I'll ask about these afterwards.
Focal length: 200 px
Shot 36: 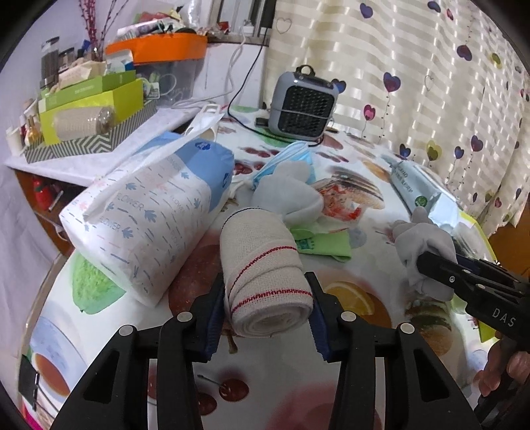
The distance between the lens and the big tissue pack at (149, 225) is 10 cm.
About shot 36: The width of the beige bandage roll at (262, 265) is 4 cm.
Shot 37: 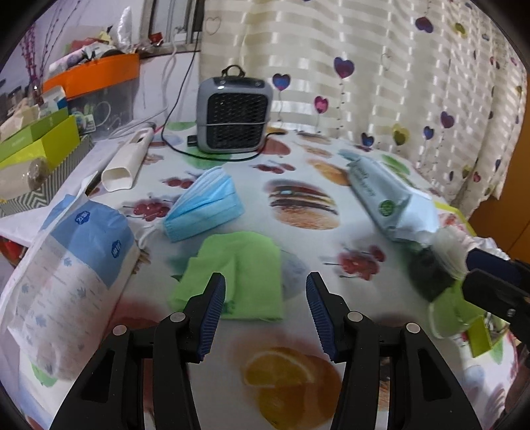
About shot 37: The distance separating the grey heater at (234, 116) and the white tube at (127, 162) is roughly 17 cm.
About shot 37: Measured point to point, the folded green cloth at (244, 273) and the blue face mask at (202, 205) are 8 cm apart.
